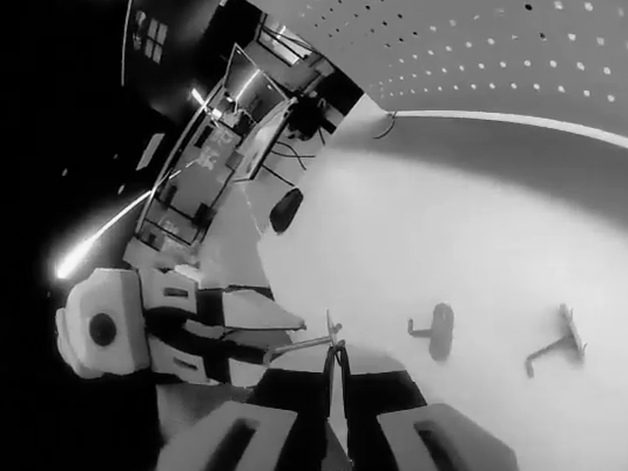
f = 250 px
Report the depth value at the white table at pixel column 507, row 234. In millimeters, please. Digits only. 156
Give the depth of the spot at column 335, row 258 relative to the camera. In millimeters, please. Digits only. 332
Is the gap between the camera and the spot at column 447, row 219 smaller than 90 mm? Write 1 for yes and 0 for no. 0
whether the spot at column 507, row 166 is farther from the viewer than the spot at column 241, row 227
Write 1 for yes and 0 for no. 0
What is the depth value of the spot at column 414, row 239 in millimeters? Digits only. 239
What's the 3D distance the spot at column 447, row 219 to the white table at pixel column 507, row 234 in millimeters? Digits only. 66
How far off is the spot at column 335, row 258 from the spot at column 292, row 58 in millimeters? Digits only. 5338
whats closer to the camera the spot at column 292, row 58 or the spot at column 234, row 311 spot at column 234, row 311
